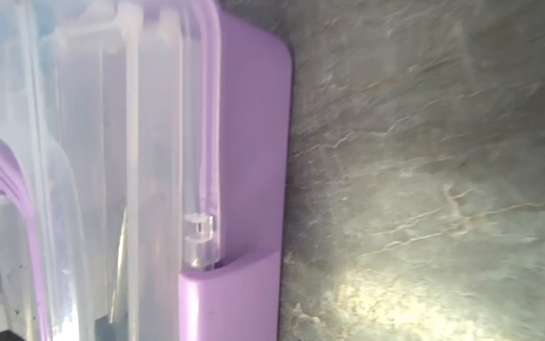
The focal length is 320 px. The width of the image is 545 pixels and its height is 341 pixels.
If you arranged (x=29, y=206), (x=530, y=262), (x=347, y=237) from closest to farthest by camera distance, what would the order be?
(x=29, y=206) < (x=530, y=262) < (x=347, y=237)

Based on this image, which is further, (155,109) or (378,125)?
(378,125)

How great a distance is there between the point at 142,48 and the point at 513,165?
149 millimetres

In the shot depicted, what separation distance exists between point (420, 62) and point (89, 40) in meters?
0.135

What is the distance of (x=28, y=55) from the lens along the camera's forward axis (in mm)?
96

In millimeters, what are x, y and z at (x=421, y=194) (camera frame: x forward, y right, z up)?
(154, 71, -11)

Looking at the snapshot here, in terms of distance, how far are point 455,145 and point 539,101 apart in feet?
0.103

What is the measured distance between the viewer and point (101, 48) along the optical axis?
10.4 centimetres

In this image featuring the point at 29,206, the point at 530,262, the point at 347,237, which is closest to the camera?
the point at 29,206

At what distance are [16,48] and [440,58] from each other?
162 millimetres

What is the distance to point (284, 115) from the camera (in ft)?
0.597

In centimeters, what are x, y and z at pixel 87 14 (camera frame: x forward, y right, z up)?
(10.0, -5.9, 4.6)

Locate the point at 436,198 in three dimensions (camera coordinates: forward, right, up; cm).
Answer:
(15.1, 7.6, -1.3)

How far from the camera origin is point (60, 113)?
0.099 m

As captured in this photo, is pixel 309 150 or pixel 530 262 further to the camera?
pixel 309 150

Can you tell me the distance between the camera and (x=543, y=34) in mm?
126

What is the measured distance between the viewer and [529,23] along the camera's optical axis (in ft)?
0.419

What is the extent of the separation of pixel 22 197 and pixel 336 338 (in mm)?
172

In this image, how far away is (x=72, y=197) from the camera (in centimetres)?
10.5

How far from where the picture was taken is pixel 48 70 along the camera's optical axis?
0.096m

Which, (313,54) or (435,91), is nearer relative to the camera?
(435,91)

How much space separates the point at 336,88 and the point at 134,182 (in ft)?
0.366

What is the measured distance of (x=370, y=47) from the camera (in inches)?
6.32
